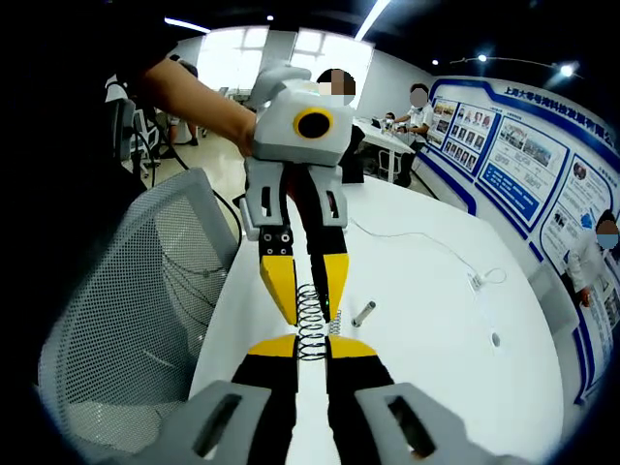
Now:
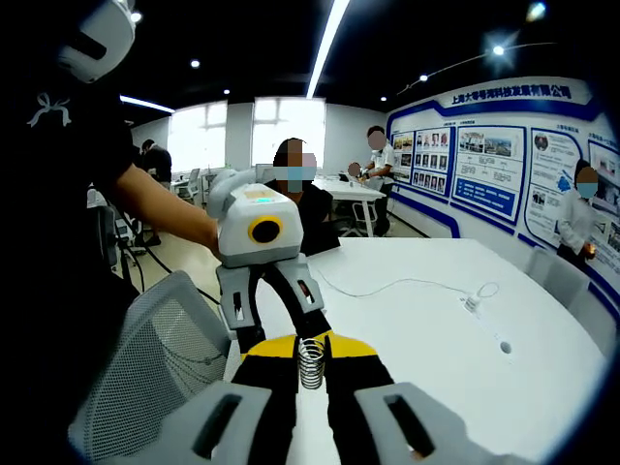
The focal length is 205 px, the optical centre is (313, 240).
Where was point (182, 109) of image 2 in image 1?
[219, 30]
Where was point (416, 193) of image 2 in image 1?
[444, 161]
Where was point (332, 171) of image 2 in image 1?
[366, 115]
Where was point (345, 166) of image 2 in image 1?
[380, 113]
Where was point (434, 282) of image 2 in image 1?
[447, 247]
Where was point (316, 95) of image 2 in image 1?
[365, 39]
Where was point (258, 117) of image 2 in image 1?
[299, 47]
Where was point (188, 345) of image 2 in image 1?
[190, 251]
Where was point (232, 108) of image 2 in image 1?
[272, 35]
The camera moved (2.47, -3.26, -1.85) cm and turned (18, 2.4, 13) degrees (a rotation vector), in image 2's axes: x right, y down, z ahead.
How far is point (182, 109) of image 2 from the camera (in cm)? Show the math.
Same point in image 1: (219, 30)
Lens distortion: too large to triangulate
Estimated depth ≈ 363.2 cm
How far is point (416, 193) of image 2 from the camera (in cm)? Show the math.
Same point in image 1: (444, 161)
Lens distortion: too large to triangulate
Estimated depth ≈ 333.5 cm
